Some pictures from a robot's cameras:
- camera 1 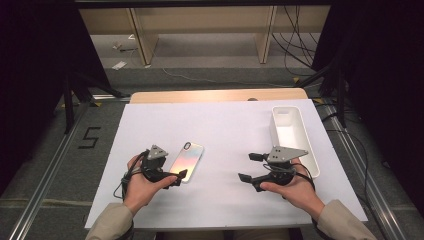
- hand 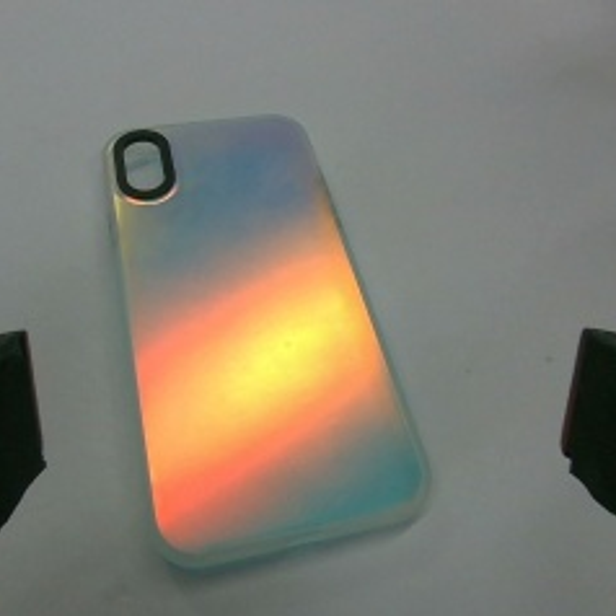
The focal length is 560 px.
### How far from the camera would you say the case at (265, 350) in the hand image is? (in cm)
About 17.1 cm.

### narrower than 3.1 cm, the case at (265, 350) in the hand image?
nope

